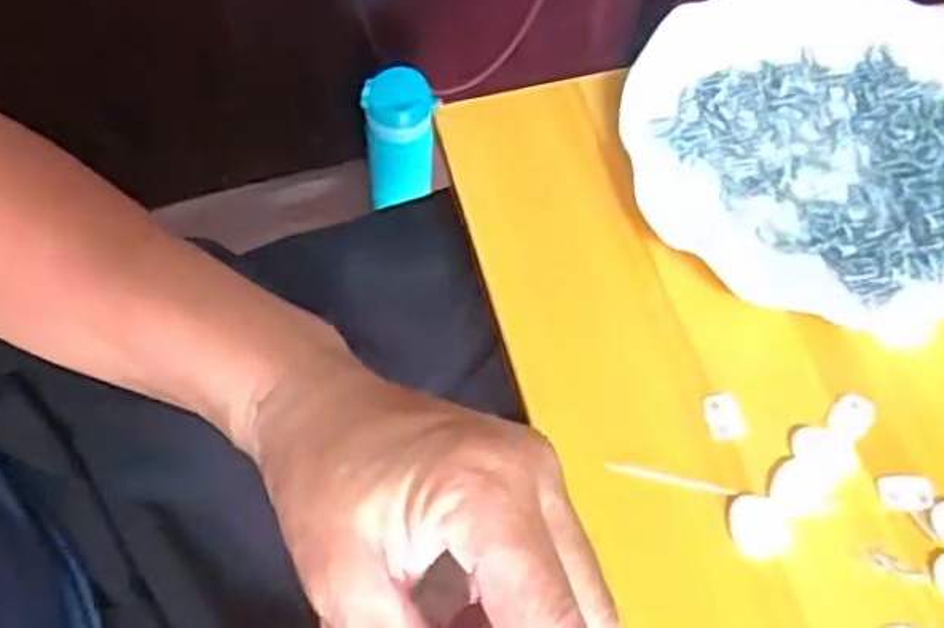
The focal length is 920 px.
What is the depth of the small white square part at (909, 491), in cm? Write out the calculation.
Opposite edges: (877, 490), (936, 493)
Real size ≈ 2.3 cm
Size in pixels = √((936 - 877)² + (493 - 490)²) = 59 px
Distance = focal length · real size / size in pixels = 920 · 2.3 / 59 = 35.9 cm
